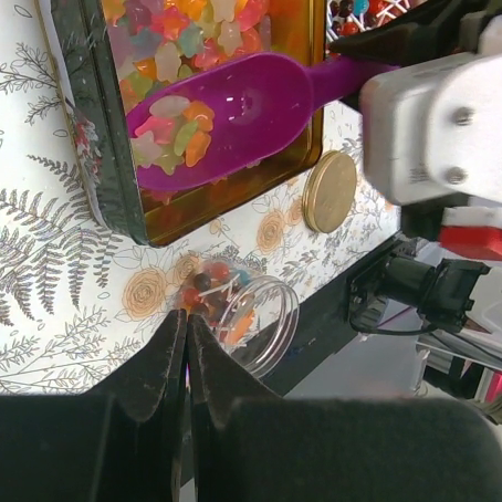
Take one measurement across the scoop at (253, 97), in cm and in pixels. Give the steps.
Actual size ≈ 5.7 cm
Edges: (237, 59), (276, 151)
Apparent size = √((276 - 237)² + (151 - 59)²) = 100 px
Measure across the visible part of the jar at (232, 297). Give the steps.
Actual size ≈ 9.8 cm
Edges: (199, 268), (287, 345)
Apparent size = √((287 - 199)² + (345 - 268)²) = 117 px
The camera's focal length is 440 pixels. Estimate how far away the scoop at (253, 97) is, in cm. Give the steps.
Depth = focal length · actual size / apparent size = 440 · 5.7 / 100 = 25.1 cm
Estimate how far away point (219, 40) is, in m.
0.278
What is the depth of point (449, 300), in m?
0.516
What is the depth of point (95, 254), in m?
0.279
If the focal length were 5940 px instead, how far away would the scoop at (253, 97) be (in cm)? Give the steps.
Depth = focal length · actual size / apparent size = 5940 · 5.7 / 100 = 338.6 cm
